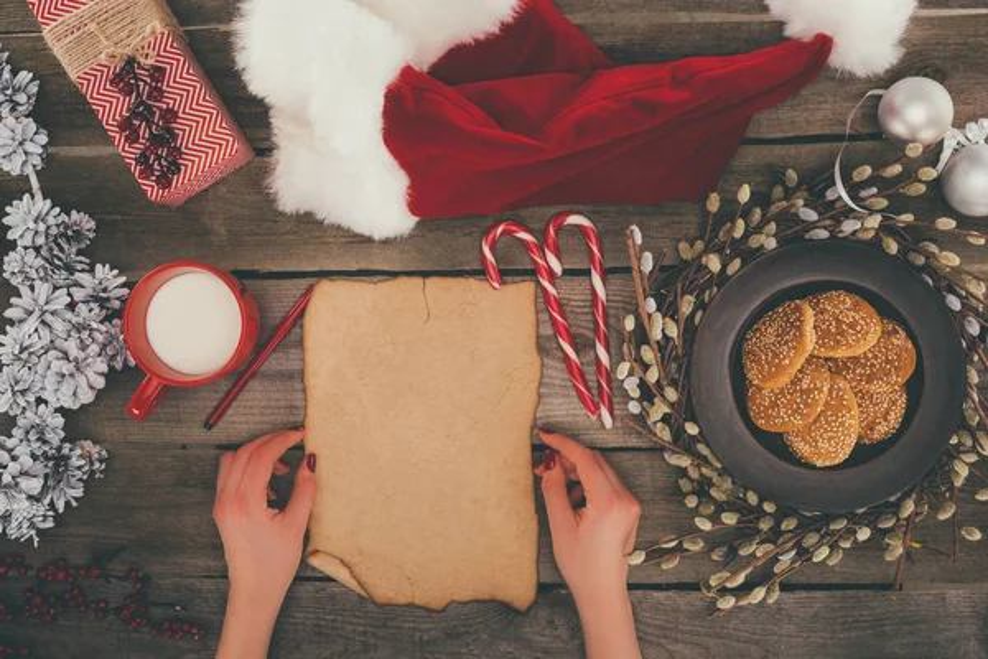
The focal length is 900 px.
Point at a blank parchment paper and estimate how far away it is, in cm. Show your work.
Pixel: (424, 439)
Edge pixels: (410, 280), (437, 607)
Span in pixels = sqrt((437 - 410)^2 + (607 - 280)^2) = 328 px
Physical span ≈ 27.4 cm
Distance from the camera = focal length * physical span / span in pixels = 900 * 27.4 / 328 = 75.2 cm
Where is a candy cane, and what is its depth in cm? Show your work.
Pixel: (596, 299)
Edge pixels: (568, 213), (613, 425)
Span in pixels = sqrt((613 - 568)^2 + (425 - 213)^2) = 217 px
Physical span ≈ 17.5 cm
Distance from the camera = focal length * physical span / span in pixels = 900 * 17.5 / 217 = 72.6 cm
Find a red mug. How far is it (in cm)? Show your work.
Pixel: (149, 355)
Edge pixels: (127, 412), (231, 275)
Span in pixels = sqrt((231 - 127)^2 + (412 - 275)^2) = 172 px
Physical span ≈ 13.1 cm
Distance from the camera = focal length * physical span / span in pixels = 900 * 13.1 / 172 = 68.5 cm
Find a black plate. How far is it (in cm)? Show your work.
Pixel: (769, 448)
Edge pixels: (690, 366), (964, 386)
Span in pixels = sqrt((964 - 690)^2 + (386 - 366)^2) = 275 px
Physical span ≈ 20.0 cm
Distance from the camera = focal length * physical span / span in pixels = 900 * 20.0 / 275 = 65.5 cm
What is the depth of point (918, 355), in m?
0.659
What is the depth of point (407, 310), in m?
0.749
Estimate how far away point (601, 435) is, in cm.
74.9
